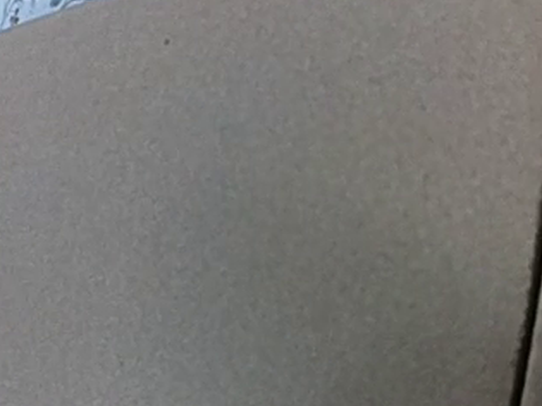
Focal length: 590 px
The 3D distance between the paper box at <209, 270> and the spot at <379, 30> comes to 4.5 centimetres.
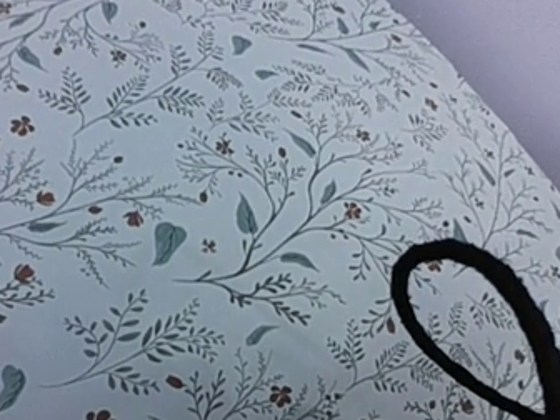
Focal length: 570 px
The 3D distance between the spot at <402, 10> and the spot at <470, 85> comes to 14.3 centimetres.
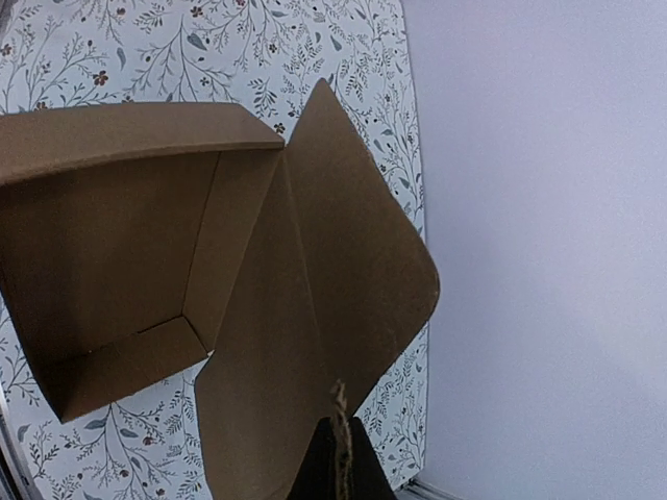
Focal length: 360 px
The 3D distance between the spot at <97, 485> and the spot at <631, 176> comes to 82.8 centimetres.
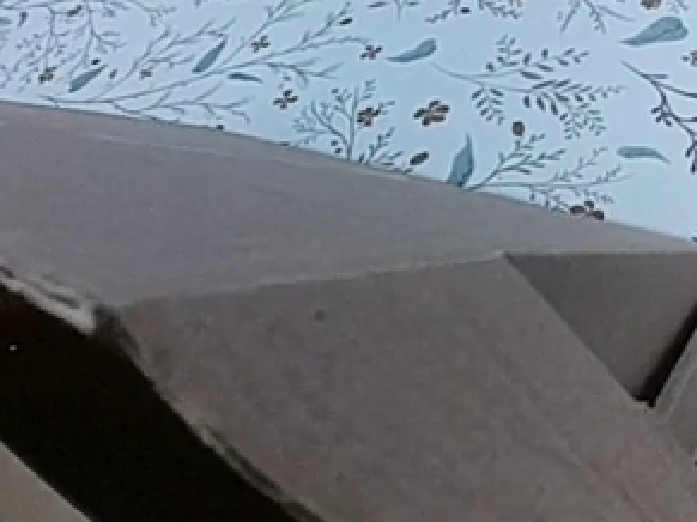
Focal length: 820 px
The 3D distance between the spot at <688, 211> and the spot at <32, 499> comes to 26.5 centimetres.
